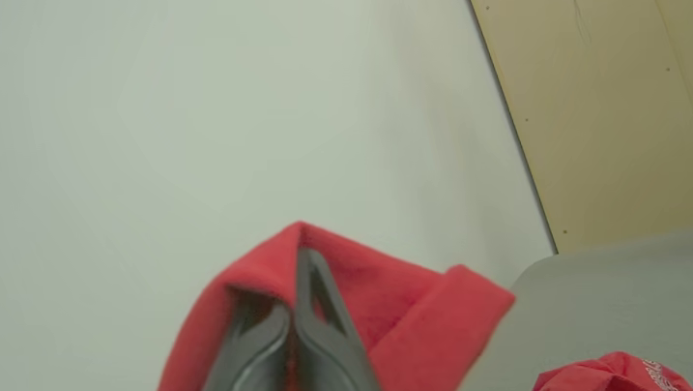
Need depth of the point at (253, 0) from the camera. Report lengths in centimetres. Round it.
109 centimetres
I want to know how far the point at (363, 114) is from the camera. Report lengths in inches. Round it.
52 inches
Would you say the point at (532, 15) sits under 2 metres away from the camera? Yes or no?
no
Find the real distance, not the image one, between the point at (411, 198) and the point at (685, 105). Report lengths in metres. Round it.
1.65 metres
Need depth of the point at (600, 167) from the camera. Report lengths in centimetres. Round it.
246 centimetres
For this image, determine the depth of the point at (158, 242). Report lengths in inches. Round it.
30 inches
